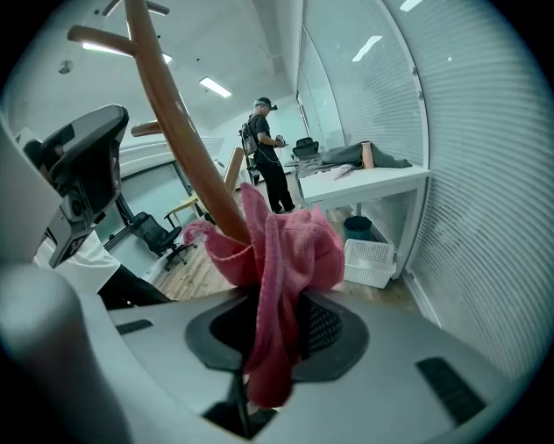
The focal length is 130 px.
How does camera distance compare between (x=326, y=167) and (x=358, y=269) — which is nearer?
(x=326, y=167)

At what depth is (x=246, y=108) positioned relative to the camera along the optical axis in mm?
3010

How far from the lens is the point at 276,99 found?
2.828 m

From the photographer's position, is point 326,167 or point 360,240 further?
point 360,240

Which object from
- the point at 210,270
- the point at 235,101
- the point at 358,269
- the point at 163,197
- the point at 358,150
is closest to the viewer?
the point at 358,150

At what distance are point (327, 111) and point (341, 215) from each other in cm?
135.0

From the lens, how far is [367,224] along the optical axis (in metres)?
0.966

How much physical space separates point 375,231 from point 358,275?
579mm

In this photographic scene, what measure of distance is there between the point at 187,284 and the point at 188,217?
188.9 cm

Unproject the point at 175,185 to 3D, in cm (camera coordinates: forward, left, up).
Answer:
(252.3, 229.5, 81.4)

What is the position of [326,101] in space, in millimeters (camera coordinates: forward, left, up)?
(1151, -566, 1409)

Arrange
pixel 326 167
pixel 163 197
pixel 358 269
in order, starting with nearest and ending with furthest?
pixel 326 167
pixel 358 269
pixel 163 197

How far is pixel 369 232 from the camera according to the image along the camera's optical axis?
0.898 m

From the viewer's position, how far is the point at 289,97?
278.4 cm

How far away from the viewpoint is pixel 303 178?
0.749m

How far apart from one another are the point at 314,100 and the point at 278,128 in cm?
191.7

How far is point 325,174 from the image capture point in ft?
2.187

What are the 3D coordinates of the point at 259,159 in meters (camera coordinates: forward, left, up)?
(1.526, 0.225, 0.773)

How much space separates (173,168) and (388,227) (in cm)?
389.8

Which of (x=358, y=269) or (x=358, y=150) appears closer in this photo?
(x=358, y=150)

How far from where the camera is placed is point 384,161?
0.526 meters

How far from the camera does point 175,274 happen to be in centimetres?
160.2

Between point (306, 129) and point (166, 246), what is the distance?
4.126 metres
